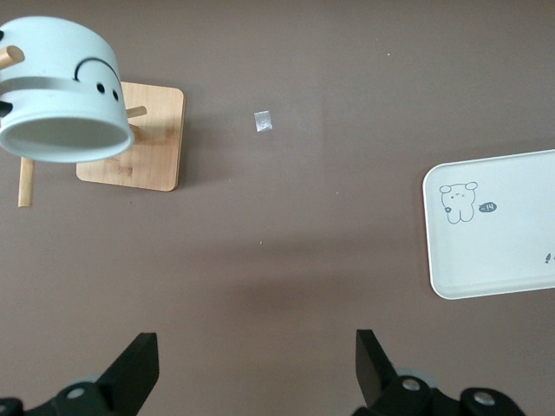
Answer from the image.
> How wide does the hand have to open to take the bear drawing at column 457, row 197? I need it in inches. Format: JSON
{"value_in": 1.9}
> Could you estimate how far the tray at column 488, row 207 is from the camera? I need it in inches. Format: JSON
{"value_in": 20.8}
